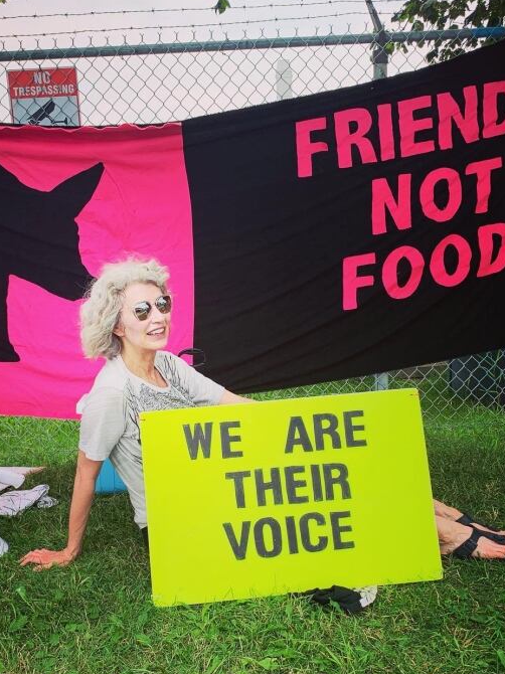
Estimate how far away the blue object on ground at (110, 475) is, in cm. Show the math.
Edges: (107, 460), (107, 495)
Actual span ≈ 18.6 cm
Apparent span = 495 - 460 = 35 px
Focal length ≈ 640 px
Distance = focal length * actual span / apparent span = 640 * 18.6 / 35 = 340.1 cm
